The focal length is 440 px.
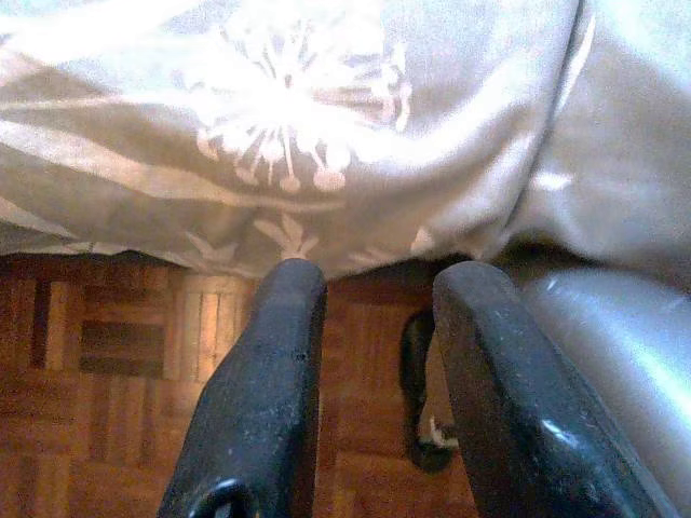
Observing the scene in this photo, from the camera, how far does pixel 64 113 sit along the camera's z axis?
174 millimetres

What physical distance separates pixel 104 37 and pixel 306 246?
11.5cm

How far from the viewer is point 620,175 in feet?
0.542

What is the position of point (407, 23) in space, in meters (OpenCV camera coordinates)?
(0.023, -0.085, 0.157)

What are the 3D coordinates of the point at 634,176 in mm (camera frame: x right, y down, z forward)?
(111, -31, 165)

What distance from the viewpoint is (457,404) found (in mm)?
89

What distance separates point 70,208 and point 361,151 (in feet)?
0.452

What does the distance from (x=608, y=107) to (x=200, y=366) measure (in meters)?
0.607

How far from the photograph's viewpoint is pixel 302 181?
0.172 meters

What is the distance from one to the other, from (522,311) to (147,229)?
0.183 m

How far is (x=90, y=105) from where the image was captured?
171 mm

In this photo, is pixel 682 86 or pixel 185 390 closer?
pixel 682 86

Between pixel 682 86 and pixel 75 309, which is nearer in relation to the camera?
pixel 682 86

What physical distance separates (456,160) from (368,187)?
34 millimetres

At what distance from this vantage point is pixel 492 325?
0.239 feet

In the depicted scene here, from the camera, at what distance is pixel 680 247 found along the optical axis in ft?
0.591

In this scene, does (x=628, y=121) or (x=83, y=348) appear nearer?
(x=628, y=121)

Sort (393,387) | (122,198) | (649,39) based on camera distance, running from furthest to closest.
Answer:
(393,387) > (122,198) > (649,39)

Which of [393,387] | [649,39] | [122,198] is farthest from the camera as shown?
[393,387]

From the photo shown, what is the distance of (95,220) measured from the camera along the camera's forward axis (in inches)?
8.18

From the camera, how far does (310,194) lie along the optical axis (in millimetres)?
176

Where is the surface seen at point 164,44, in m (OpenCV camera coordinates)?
(-0.067, -0.080, 0.165)
